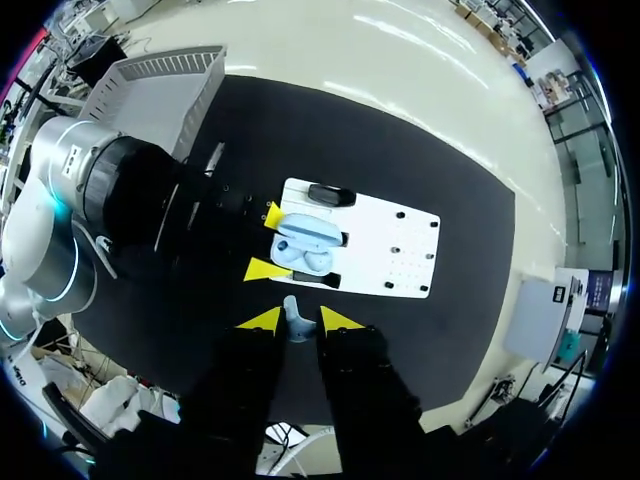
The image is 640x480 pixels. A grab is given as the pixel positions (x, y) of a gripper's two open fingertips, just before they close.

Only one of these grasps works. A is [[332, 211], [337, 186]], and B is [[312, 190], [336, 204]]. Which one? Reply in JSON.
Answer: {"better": "A", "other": "too_narrow"}

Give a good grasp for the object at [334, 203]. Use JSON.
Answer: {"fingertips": [[325, 213], [331, 183]]}

